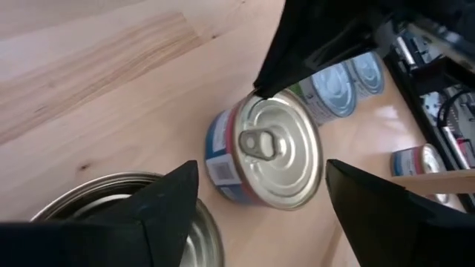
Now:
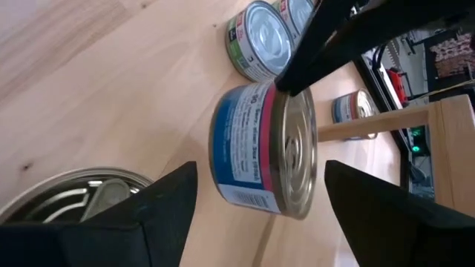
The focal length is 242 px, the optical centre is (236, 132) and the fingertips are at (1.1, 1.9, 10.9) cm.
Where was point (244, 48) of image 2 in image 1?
[304, 86]
